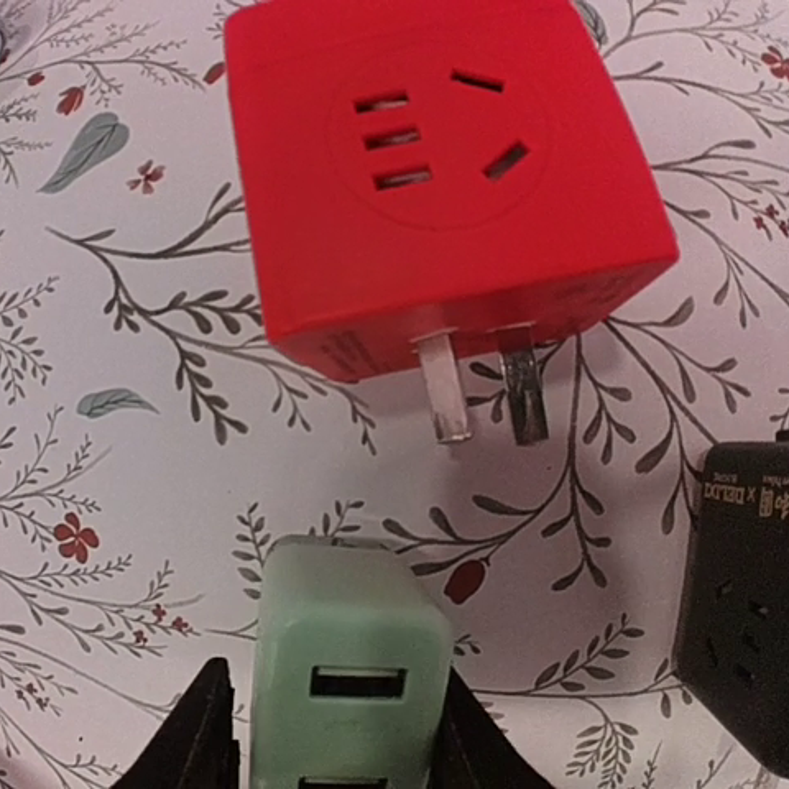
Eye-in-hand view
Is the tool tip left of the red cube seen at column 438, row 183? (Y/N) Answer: Y
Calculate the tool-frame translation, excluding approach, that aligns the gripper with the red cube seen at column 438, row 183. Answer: 0.015 m right, 0.083 m up
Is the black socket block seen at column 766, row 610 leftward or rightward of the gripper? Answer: right
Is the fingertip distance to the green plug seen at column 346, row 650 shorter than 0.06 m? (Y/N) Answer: Y
